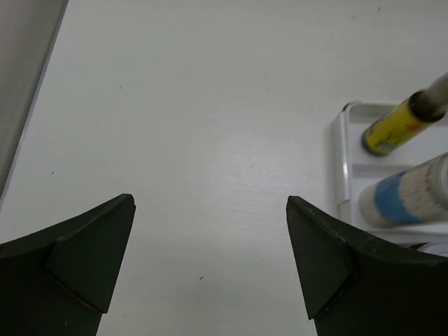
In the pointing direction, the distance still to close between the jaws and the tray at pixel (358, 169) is 6.3 in.
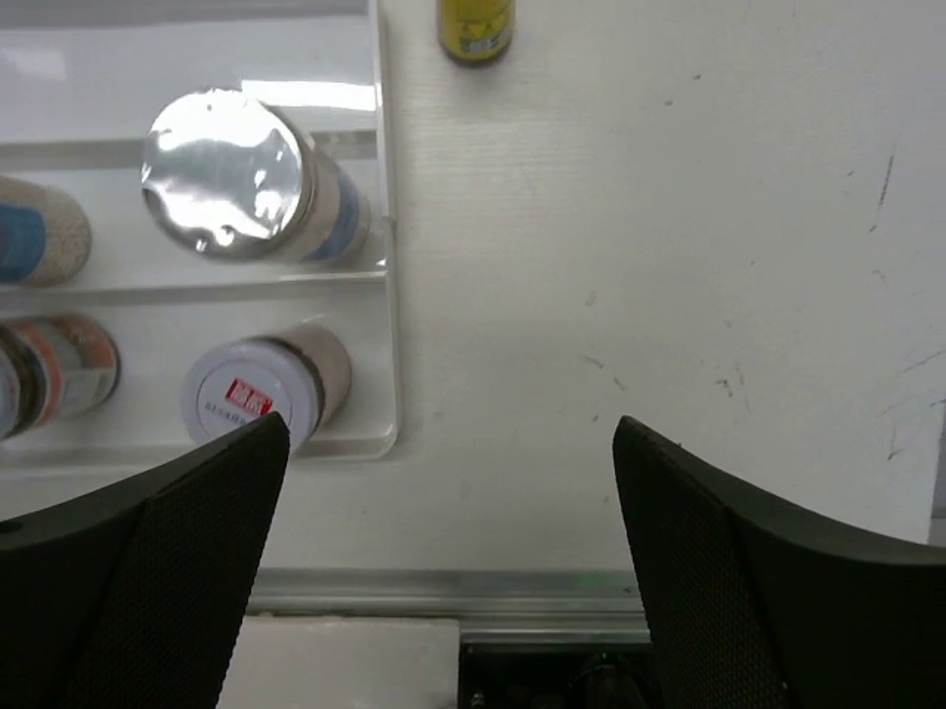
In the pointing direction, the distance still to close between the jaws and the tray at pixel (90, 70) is 10.1 in.
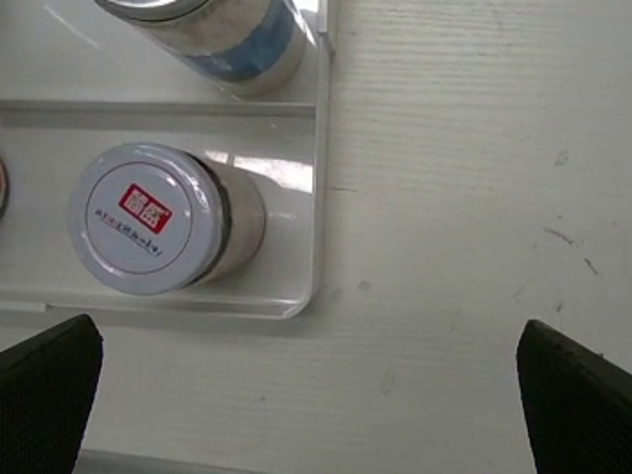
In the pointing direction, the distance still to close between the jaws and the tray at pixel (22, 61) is 9.4 in.
